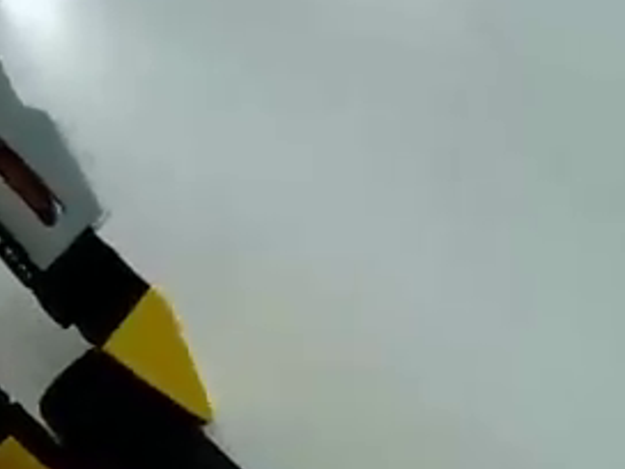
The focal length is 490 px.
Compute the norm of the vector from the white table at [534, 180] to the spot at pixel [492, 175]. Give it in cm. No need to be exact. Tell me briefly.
roughly 2 cm
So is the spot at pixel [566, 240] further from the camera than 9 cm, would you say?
Yes
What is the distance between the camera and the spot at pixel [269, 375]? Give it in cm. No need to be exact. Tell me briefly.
15 cm.
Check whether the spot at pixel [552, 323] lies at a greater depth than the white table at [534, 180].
No
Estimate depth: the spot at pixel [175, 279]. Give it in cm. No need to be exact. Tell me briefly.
Somewhere near 17 cm.
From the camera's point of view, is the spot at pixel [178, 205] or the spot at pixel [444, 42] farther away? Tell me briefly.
The spot at pixel [444, 42].
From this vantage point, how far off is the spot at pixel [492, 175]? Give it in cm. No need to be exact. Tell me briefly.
Close to 19 cm.
